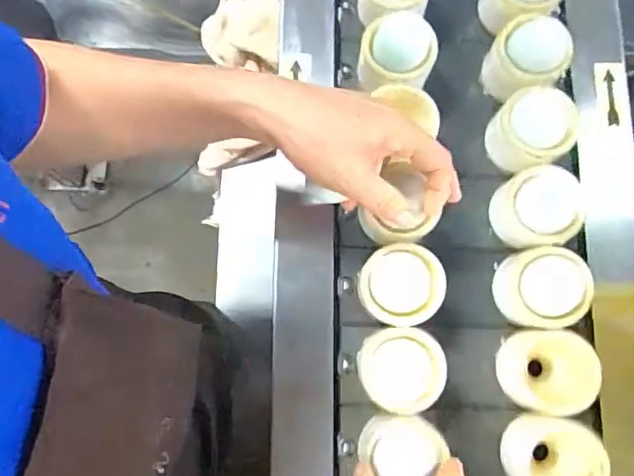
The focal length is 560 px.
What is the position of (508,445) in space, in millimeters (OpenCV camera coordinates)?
(146, 158, 430)

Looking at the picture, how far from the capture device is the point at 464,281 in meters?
0.472

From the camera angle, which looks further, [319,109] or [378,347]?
[378,347]

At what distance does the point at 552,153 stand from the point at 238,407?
0.449m

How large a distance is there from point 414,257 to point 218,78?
184 millimetres

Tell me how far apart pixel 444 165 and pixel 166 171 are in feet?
4.047

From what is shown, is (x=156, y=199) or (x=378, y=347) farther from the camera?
(x=156, y=199)

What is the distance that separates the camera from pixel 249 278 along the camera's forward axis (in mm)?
1020

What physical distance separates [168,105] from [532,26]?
0.294 metres

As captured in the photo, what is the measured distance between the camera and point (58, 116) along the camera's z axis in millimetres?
363

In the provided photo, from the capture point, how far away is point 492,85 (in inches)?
19.46

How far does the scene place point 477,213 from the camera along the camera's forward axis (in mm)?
476

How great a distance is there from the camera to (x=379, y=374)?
41.1cm

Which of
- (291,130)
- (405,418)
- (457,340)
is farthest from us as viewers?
(457,340)

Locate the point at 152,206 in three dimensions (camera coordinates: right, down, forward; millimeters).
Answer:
(-445, -85, 1531)

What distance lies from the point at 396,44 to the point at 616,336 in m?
0.294

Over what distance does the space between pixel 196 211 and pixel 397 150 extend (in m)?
1.226

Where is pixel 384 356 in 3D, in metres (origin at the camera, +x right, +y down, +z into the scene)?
(0.049, 0.086, 0.410)

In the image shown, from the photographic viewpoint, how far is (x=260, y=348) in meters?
0.703

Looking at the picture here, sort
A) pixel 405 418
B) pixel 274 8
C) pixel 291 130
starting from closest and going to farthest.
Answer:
pixel 291 130 → pixel 405 418 → pixel 274 8

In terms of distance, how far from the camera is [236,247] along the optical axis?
1020mm

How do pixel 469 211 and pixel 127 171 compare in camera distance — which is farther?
pixel 127 171

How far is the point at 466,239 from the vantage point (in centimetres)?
47.8
